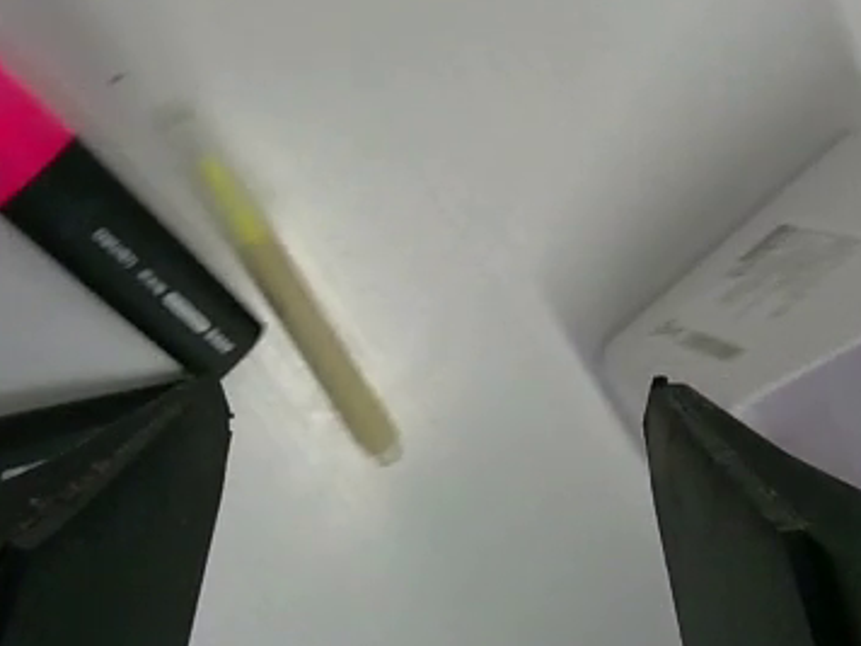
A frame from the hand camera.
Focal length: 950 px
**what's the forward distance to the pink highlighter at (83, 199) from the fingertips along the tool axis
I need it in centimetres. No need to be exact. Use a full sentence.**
The fingertips would draw even with the pink highlighter at (83, 199) after a forward move of 9 cm.

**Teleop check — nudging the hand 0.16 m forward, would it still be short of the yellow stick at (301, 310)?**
nope

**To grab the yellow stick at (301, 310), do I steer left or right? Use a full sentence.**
The yellow stick at (301, 310) lies to the gripper's left.

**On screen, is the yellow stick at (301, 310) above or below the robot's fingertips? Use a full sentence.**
The yellow stick at (301, 310) appears above the robot's fingertips in the image.

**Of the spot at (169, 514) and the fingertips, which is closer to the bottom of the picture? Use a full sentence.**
The spot at (169, 514) is closer to the bottom edge than the fingertips.

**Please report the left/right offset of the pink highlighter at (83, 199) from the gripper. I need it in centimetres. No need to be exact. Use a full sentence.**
Laterally, the pink highlighter at (83, 199) lies away from the gripper tips by 9 cm left.

